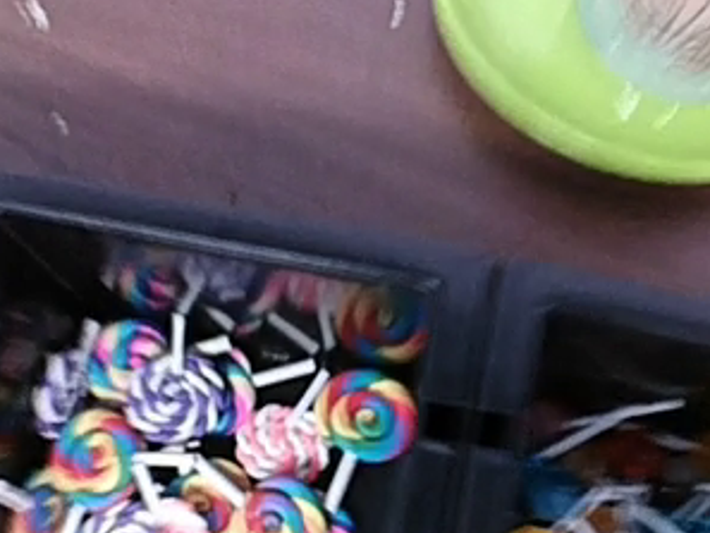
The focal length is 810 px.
Where along the depth axis is point column 111, row 144, counting from the camera (centimeters)? Answer: 26.4
Report the depth value at point column 223, row 32. I need it in centimeters. Answer: 27.9
I'm checking: point column 132, row 500 further than 9 cm from the camera? (Y/N) Answer: Y.
Say the depth of point column 558, row 314. I need it in centimeters. Answer: 15.3
What depth does the camera see point column 474, row 438 at (centimeters)? Answer: 14.3
Is point column 699, row 395 at less than 9 cm from the camera? (Y/N) Answer: N.
how far between point column 567, row 106 and point column 111, row 144
I need it in centimeters. Answer: 15.0
distance from point column 558, row 314 to point column 474, row 438 (centimeters)? Answer: 3.0
